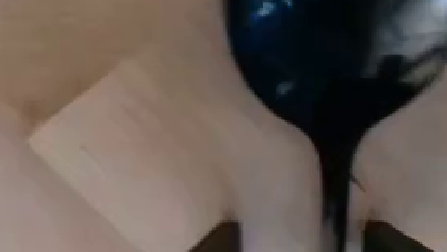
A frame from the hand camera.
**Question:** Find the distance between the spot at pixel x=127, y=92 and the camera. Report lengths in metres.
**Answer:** 0.091 m

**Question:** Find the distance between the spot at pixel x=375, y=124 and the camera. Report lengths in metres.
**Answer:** 0.089 m

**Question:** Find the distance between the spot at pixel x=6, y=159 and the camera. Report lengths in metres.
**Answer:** 0.098 m

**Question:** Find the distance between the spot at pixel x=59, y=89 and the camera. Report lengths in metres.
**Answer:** 0.093 m

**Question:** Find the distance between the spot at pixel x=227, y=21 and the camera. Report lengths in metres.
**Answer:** 0.085 m

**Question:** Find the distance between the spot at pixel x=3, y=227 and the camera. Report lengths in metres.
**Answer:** 0.103 m

